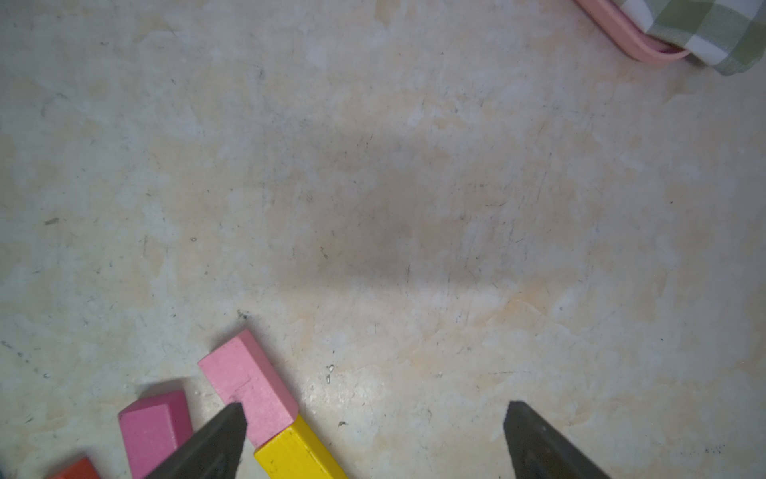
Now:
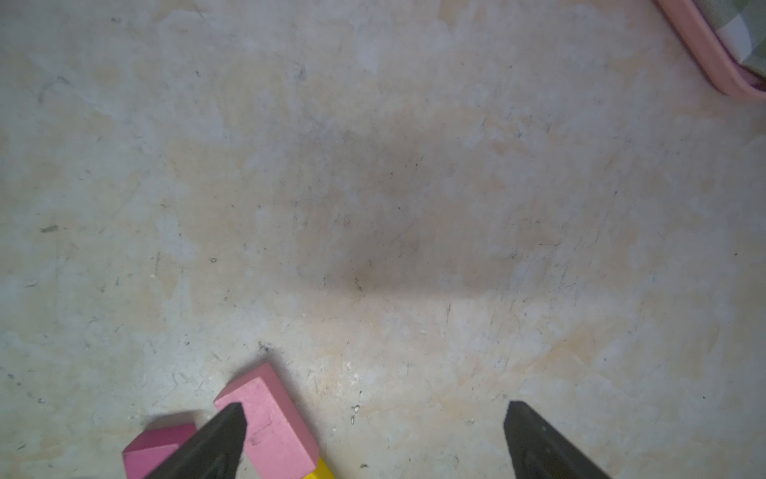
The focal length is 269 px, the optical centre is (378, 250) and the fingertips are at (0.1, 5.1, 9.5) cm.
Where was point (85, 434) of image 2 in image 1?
[85, 405]
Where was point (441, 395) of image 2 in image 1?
[409, 351]
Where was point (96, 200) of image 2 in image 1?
[91, 194]
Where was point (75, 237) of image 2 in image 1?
[74, 227]
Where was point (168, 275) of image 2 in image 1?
[155, 255]
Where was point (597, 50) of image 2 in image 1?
[517, 33]
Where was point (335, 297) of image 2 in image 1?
[304, 266]
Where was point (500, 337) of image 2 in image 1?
[459, 293]
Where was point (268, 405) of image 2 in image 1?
[247, 364]
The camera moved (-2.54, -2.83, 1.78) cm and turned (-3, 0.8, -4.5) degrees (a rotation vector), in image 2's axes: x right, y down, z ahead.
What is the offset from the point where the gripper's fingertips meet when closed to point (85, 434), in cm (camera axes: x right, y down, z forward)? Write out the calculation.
Same point in image 1: (85, 405)
Lens distortion: small
Corrected for the turn = (85, 405) rotated by (3, -0.8, 4.5) degrees = (74, 366)
Shift in y = 366 - 434 = -68 px
Pixels from centre = 366 - 250 = 116 px
Depth = (focal length * move down - pixels from centre * move ahead) / shift = (269 * (-2.83) - 116 * 1.78) / (-68) = (-761.27 - 206.48) / (-68) = -967.75 / (-68) = 14.2 cm
Right of the camera ≈ -15.6 cm
Down from the camera ≈ 9.1 cm
Offset = (right, down, depth) - fingertips = (-15.6, 9.1, 14.2) - (0.1, 5.1, 9.5) = (-15.7, 4.0, 4.7) cm
Would the fingertips close on that exact spot? no
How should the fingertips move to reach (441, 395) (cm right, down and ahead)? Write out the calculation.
Same point in image 1: (409, 351)
Lens distortion: small
Corrected for the turn = (409, 351) rotated by (3, -0.8, 4.5) degrees = (397, 337)
Shift in y = 337 - 395 = -58 px
Pixels from centre = 337 - 250 = 87 px
Depth = (focal length * move down - pixels from centre * move ahead) / shift = (269 * (-2.83) - 87 * 1.78) / (-58) = (-761.27 - 154.86) / (-58) = -916.13 / (-58) = 15.8 cm
Right of the camera ≈ 3.7 cm
Down from the camera ≈ 8.0 cm
Offset = (right, down, depth) - fingertips = (3.7, 8.0, 15.8) - (0.1, 5.1, 9.5) = (3.6, 2.9, 6.3) cm
Would the fingertips close on that exact spot? no
